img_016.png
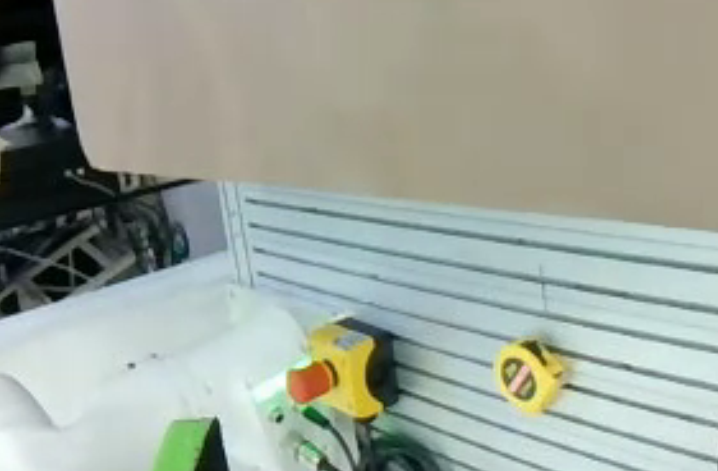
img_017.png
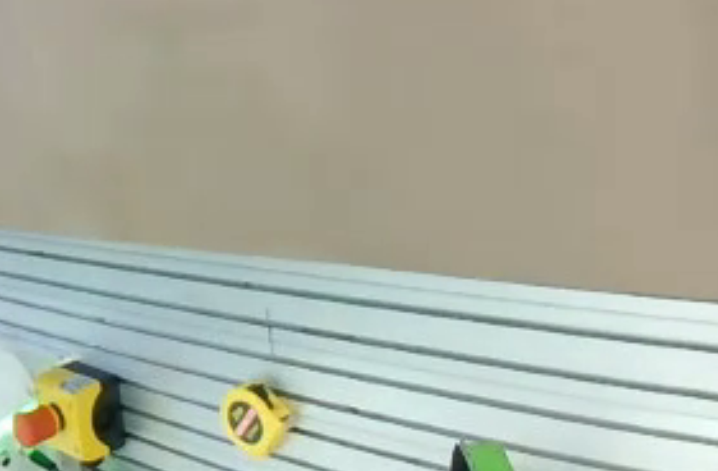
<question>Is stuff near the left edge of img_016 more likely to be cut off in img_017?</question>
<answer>yes</answer>
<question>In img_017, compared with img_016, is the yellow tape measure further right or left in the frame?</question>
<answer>left</answer>
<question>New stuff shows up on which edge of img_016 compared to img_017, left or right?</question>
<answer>left</answer>
